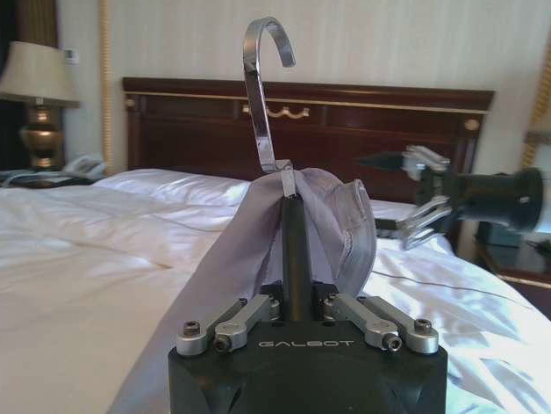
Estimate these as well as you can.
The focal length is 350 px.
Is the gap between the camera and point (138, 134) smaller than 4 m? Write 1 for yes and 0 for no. 1
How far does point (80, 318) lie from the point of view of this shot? 0.61 m.
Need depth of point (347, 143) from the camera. 1.70 m.
